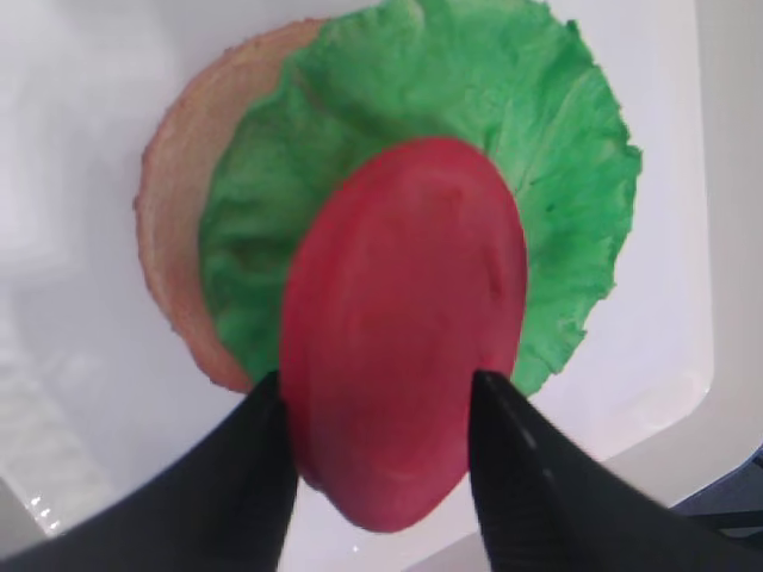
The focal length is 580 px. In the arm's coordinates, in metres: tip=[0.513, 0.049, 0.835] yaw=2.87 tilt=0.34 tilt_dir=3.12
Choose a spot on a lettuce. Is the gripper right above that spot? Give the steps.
Lettuce: pixel (543, 156)
Spot straight below the gripper: (387, 393)
Gap right in the image ≈ 0.048 m
Gap up in the image ≈ 0.044 m
Image right, in the arm's axes = (cos(yaw), sin(yaw)) = (cos(2.87), sin(2.87)) = (-0.963, 0.268)
Image up, in the arm's axes = (-sin(yaw), cos(yaw)) = (-0.268, -0.963)
Move = gap right × image right + gap up × image up = 0.048 × (-0.963, 0.268) + 0.044 × (-0.268, -0.963) = (-0.058, -0.030) m
Target = tip + move = (0.513, 0.049) + (-0.058, -0.030) = (0.455, 0.019) m
Distance to move = √((-0.058)² + (-0.030)²) = 0.065 m
Lined up (within 0.02 m)? 0.065 ≥ 0.02, so no
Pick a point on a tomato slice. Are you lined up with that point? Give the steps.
Tomato slice: pixel (405, 321)
Spot straight below the gripper: (387, 393)
Gap right in the image ≈ 0.002 m
Gap up in the image ≈ 0.018 m
Image right, in the arm's axes = (cos(yaw), sin(yaw)) = (cos(2.87), sin(2.87)) = (-0.963, 0.268)
Image up, in the arm's axes = (-sin(yaw), cos(yaw)) = (-0.268, -0.963)
Move = gap right × image right + gap up × image up = 0.002 × (-0.963, 0.268) + 0.018 × (-0.268, -0.963) = (-0.007, -0.017) m
Target = tip + move = (0.513, 0.049) + (-0.007, -0.017) = (0.506, 0.032) m
Distance to move = √((-0.007)² + (-0.017)²) = 0.018 m
Lined up (within 0.02 m)? 0.018 < 0.02, so yes
